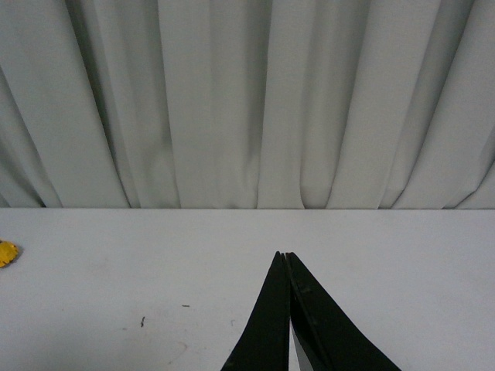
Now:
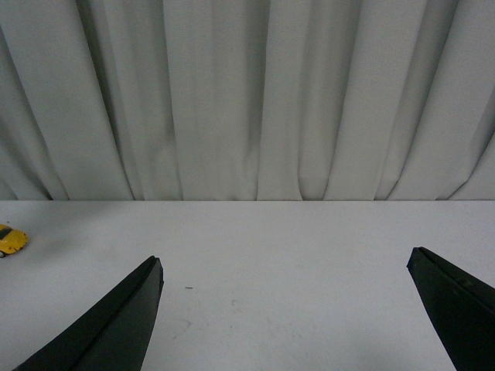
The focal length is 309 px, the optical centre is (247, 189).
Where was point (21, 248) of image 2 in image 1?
[11, 261]
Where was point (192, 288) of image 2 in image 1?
[189, 306]
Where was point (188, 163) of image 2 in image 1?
[185, 171]
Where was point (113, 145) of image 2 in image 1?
[107, 152]
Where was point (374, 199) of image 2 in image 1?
[379, 207]
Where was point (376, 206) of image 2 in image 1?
[380, 215]
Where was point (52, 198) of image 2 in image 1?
[45, 205]
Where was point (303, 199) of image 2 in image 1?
[305, 207]
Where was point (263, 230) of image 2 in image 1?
[263, 241]
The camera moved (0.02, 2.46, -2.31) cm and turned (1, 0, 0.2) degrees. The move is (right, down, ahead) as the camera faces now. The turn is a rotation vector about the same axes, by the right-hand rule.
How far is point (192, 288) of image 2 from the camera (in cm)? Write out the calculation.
Match in image 1: (189, 306)
Lens distortion: small
Corrected for the turn = (189, 306) rotated by (-1, 0, -0.2) degrees = (189, 312)
Shift in y = 312 - 288 = 24 px
Pixels from centre = 312 - 189 = 123 px
Depth = (focal length · move down - pixels from centre · move ahead) / shift = (309 · 2.46 - 123 · (-2.31)) / 24 = (760.14 - (-284.13)) / 24 = 1044.27 / 24 = 43.5 cm
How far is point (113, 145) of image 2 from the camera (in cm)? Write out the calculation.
Match in image 1: (107, 152)
Lens distortion: small
Corrected for the turn = (107, 152) rotated by (-1, 0, -0.2) degrees = (107, 158)
Shift in y = 158 - 145 = 13 px
Pixels from centre = 158 - 189 = -31 px
Depth = (focal length · move down - pixels from centre · move ahead) / shift = (309 · 2.46 - (-31) · (-2.31)) / 13 = (760.14 - 71.61) / 13 = 688.53 / 13 = 53.0 cm
